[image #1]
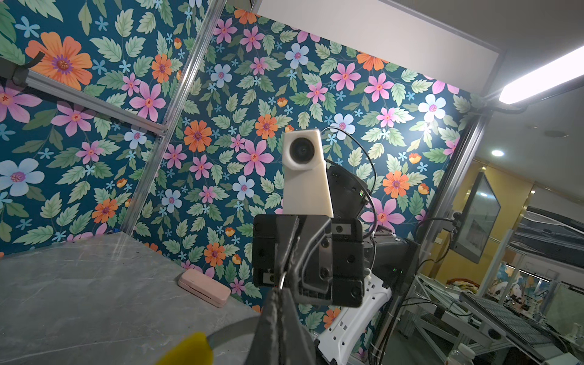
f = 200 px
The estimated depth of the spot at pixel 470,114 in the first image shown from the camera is 68.2 cm.
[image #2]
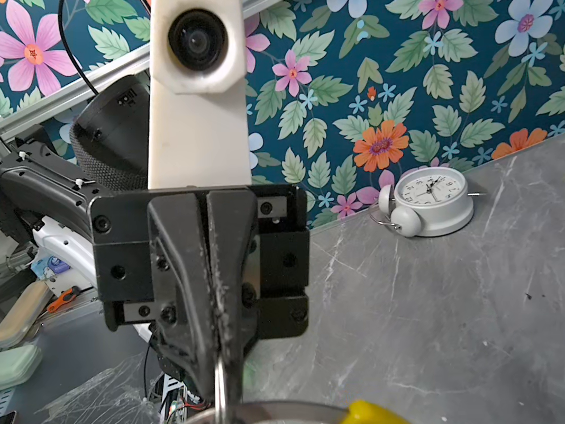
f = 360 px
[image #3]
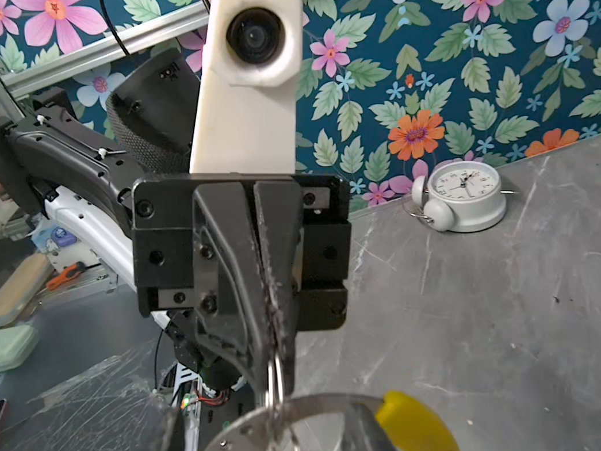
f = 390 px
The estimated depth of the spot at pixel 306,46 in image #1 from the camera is 75.1 cm.
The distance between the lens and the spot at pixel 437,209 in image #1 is 67.3 cm.
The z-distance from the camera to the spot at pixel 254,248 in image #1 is 19.7 cm.
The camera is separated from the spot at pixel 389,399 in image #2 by 43.4 cm.
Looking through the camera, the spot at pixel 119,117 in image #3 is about 22.4 cm away.
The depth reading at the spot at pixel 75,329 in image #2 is 68.1 cm.
